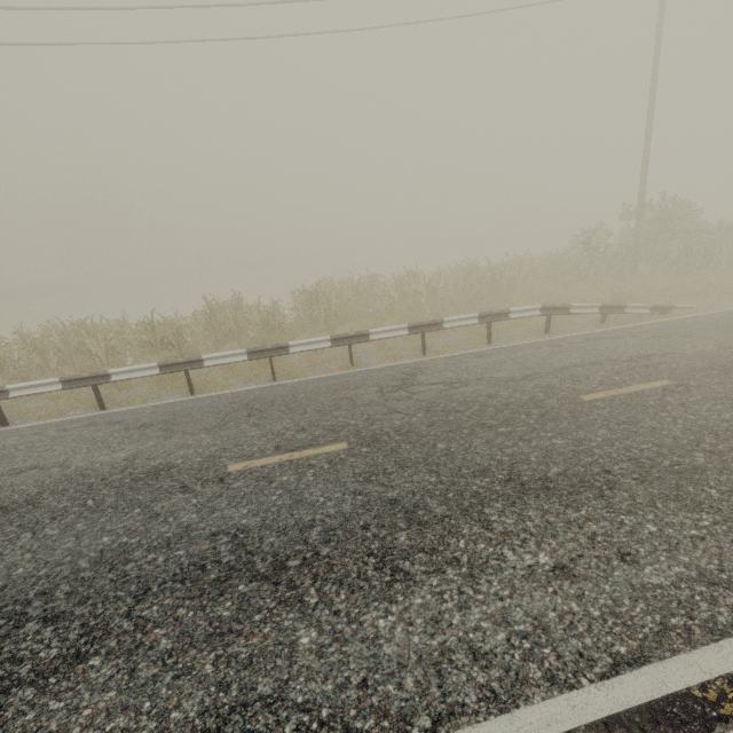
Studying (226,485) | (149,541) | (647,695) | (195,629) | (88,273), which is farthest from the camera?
(88,273)

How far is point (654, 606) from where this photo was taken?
3.00 meters

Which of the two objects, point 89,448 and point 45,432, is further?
point 45,432

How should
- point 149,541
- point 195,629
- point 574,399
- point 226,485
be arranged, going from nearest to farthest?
1. point 195,629
2. point 149,541
3. point 226,485
4. point 574,399

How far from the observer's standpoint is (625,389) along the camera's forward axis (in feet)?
21.0

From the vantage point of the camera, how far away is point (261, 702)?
2.63 meters

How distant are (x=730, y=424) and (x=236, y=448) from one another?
7.25m

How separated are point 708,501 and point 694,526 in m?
0.51

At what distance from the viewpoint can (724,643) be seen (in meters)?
2.72

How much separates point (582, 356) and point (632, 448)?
3.82 metres

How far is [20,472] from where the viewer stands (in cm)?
586

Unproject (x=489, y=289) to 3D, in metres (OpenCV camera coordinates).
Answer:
(5.43, -3.41, 16.16)

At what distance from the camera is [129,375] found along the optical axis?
8391 millimetres

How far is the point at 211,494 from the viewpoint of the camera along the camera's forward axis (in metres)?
4.82

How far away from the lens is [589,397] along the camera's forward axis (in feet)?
20.6

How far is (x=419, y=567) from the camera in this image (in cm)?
351

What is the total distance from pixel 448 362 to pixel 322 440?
4.27m

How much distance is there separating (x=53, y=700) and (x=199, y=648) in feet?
3.41

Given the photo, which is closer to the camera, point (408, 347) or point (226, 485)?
point (226, 485)

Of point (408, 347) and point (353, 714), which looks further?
point (408, 347)

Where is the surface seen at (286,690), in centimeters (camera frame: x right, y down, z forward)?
(-58, 237, 269)
